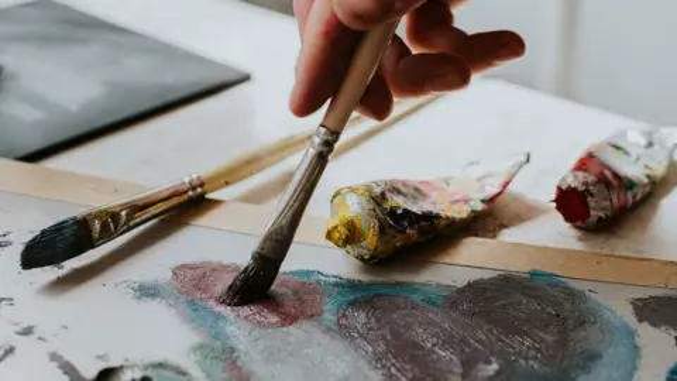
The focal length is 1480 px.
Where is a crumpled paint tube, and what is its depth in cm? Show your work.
Pixel: (411, 210)
Opposite edges: (326, 234), (528, 161)
Size in the image = √((528 - 326)² + (234 - 161)²) = 215 px
True size ≈ 8.7 cm
Distance from the camera = focal length · true size / size in the image = 1480 · 8.7 / 215 = 59.9 cm
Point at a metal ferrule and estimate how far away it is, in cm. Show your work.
Pixel: (296, 196)
Opposite edges: (268, 257), (330, 130)
Size in the image = √((330 - 268)² + (257 - 130)²) = 141 px
True size ≈ 5.6 cm
Distance from the camera = focal length · true size / size in the image = 1480 · 5.6 / 141 = 58.8 cm
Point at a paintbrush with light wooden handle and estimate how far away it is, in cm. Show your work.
Pixel: (160, 202)
Opposite edges: (21, 258), (425, 100)
Size in the image = √((425 - 21)² + (258 - 100)²) = 434 px
True size ≈ 17.9 cm
Distance from the camera = focal length · true size / size in the image = 1480 · 17.9 / 434 = 61.0 cm
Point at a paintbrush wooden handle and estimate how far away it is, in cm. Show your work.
Pixel: (358, 76)
Opposite edges: (329, 129), (391, 21)
Size in the image = √((391 - 329)² + (129 - 21)²) = 125 px
True size ≈ 4.9 cm
Distance from the camera = focal length · true size / size in the image = 1480 · 4.9 / 125 = 58.0 cm
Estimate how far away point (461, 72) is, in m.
0.674
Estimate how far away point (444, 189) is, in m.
0.643
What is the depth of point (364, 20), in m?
0.539
